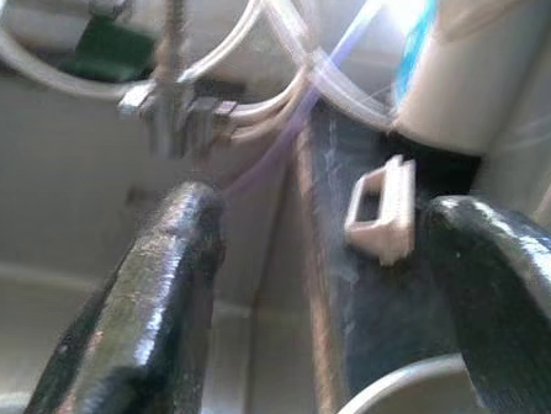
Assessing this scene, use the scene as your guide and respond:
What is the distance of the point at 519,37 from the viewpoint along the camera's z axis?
291 mm

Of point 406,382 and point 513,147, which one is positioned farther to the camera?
point 513,147

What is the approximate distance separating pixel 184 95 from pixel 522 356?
24.8cm

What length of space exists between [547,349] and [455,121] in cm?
29.1

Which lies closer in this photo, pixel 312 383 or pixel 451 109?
pixel 312 383

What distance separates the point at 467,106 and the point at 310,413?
221 millimetres

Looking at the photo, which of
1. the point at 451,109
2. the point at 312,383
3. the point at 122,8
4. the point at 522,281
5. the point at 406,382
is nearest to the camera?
the point at 522,281

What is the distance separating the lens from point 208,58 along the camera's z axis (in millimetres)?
400

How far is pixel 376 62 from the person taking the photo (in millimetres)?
418

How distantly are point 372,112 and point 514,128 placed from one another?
0.115 meters

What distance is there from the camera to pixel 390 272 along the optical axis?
254 millimetres

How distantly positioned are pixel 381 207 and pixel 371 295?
0.222 ft

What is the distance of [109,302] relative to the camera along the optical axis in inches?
2.41

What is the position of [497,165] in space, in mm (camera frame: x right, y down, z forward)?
(135, -25, 303)

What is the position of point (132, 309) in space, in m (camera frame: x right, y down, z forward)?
(-0.018, 0.013, 0.060)

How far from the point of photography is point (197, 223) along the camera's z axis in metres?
0.079

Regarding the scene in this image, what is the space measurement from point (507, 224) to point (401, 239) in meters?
0.183

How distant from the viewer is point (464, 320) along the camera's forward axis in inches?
3.38

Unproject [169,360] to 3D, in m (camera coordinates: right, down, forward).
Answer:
(-0.012, 0.018, 0.056)

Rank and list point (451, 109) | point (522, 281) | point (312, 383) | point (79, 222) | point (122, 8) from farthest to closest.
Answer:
point (79, 222), point (122, 8), point (451, 109), point (312, 383), point (522, 281)

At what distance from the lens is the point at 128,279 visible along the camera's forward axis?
2.53 inches

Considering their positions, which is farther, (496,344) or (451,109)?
(451,109)

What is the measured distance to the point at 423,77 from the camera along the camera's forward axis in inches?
13.18
